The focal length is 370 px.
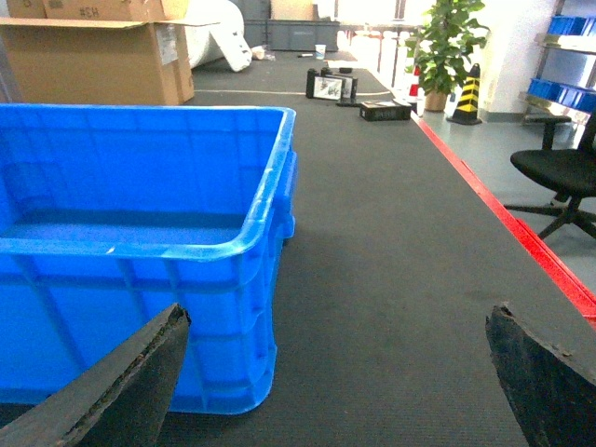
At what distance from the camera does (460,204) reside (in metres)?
0.642

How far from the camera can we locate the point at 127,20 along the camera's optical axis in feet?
3.245

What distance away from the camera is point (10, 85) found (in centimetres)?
116.4

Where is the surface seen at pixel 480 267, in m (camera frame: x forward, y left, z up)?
(0.487, -0.230, -0.048)

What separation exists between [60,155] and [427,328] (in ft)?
1.765

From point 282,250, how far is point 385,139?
21.79 inches

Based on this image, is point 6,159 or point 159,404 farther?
point 6,159

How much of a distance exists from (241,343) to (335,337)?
0.140 metres

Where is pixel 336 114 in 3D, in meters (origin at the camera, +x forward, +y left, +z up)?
(1.129, -0.096, 0.357)

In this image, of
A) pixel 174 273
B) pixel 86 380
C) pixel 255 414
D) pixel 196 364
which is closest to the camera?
pixel 86 380

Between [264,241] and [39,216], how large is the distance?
0.464 meters

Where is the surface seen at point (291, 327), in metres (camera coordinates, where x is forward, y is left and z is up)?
(0.389, 0.014, -0.101)

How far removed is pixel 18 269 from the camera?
22.6 cm

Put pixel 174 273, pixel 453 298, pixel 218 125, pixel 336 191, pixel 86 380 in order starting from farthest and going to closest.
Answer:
pixel 336 191
pixel 218 125
pixel 453 298
pixel 174 273
pixel 86 380

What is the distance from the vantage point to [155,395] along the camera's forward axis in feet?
0.271

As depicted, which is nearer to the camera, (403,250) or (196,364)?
(196,364)

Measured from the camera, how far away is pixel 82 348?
267 millimetres

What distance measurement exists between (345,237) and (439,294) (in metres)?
0.159

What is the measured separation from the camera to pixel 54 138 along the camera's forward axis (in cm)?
50.9

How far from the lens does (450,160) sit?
2.694 ft

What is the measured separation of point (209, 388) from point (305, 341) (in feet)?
0.376

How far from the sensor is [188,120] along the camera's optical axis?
0.485 metres
